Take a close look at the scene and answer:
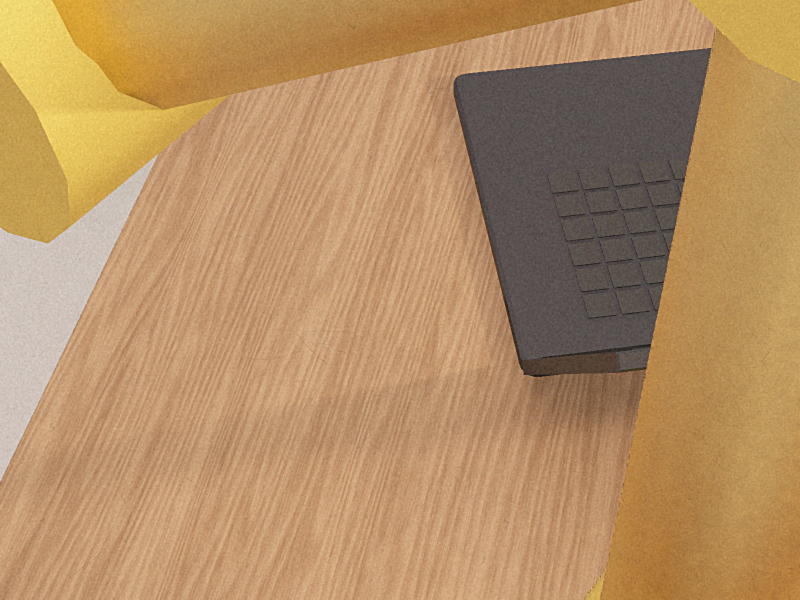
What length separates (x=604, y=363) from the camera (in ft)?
1.746

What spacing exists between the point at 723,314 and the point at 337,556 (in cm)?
41.9

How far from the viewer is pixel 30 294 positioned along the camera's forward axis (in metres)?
1.567

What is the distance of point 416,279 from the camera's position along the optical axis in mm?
774

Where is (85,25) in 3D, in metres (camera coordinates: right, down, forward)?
(-0.079, -0.069, 0.333)

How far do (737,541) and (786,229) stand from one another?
110mm

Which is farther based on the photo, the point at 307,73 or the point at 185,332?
the point at 185,332

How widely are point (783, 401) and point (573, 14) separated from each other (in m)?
0.093

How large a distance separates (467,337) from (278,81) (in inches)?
17.00

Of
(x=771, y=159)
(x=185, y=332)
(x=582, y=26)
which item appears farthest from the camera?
(x=582, y=26)

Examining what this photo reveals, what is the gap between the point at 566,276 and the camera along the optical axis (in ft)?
2.492

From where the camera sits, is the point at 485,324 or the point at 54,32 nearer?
the point at 54,32

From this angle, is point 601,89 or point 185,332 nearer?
point 185,332

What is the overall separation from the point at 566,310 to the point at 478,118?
0.159 metres

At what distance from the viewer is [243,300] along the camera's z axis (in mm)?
765

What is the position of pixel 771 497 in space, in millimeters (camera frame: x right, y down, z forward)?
(86, 46, 309)

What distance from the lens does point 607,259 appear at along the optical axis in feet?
2.513

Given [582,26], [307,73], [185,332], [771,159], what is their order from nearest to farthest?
[771,159], [307,73], [185,332], [582,26]

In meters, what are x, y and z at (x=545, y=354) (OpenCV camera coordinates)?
(0.080, 0.030, 0.726)

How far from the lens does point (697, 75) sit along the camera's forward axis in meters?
0.861

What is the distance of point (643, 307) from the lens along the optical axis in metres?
0.744

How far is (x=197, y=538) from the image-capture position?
67.2 centimetres

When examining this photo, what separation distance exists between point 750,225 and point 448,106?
61.7 centimetres
